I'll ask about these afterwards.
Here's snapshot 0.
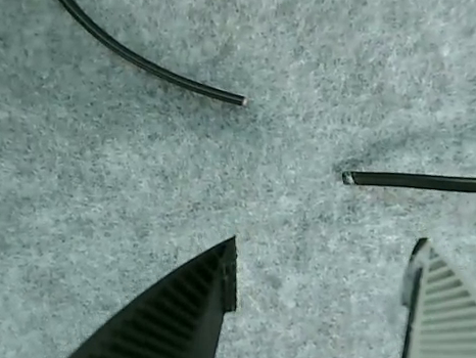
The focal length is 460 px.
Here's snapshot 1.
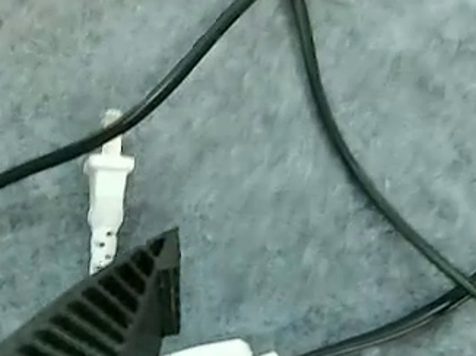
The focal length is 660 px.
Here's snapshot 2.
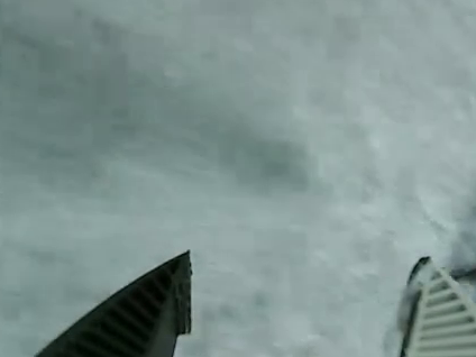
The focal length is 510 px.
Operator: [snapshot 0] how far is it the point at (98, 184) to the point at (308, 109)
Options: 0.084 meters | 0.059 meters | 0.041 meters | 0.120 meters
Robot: 0.084 meters
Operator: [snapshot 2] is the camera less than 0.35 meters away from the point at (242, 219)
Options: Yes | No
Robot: Yes
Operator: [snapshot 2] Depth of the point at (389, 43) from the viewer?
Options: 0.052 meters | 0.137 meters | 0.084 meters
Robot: 0.137 meters
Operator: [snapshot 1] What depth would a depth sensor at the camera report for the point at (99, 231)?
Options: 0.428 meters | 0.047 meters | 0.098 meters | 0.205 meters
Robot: 0.205 meters
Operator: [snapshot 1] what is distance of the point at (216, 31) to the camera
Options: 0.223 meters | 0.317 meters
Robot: 0.223 meters
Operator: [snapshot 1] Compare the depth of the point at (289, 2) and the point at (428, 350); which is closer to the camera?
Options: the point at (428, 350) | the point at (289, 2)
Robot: the point at (428, 350)
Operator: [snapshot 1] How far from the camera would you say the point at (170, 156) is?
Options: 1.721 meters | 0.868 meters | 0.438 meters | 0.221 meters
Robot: 0.221 meters
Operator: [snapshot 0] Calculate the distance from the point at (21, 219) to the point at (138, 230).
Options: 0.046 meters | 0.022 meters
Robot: 0.046 meters
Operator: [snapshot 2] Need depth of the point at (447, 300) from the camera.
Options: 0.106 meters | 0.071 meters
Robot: 0.106 meters
